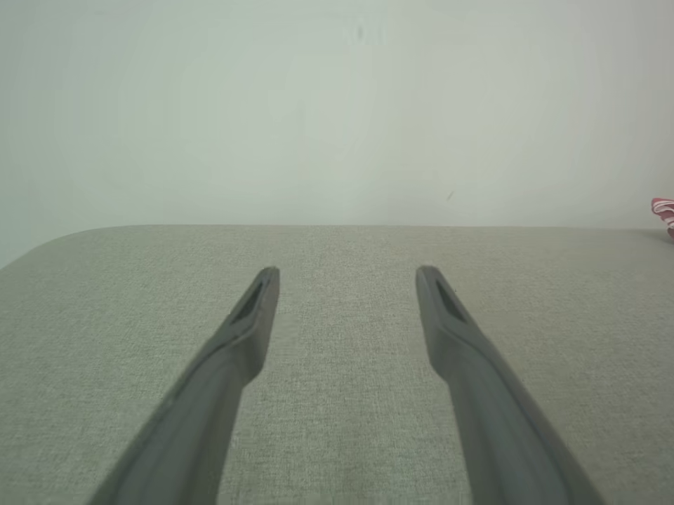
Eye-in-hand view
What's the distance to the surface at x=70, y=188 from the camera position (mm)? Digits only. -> 583
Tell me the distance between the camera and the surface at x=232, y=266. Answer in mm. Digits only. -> 356
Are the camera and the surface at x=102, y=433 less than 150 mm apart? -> no
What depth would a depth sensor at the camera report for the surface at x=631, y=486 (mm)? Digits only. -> 172
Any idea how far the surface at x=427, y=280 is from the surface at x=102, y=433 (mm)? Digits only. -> 216
